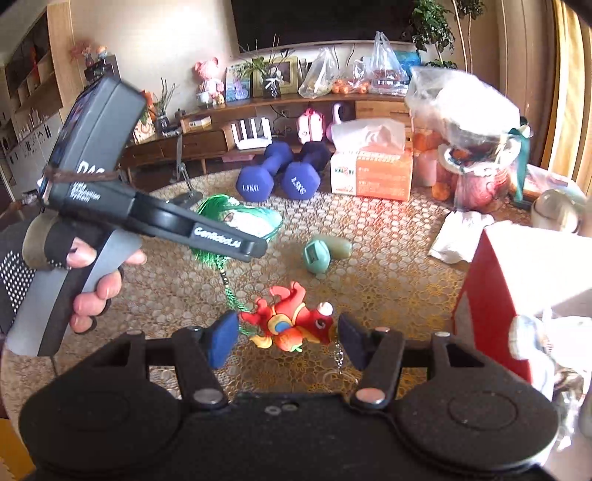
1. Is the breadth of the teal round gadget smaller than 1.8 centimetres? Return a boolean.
False
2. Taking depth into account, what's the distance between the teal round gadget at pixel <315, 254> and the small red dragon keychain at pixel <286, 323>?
18.2 centimetres.
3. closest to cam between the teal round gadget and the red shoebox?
The red shoebox.
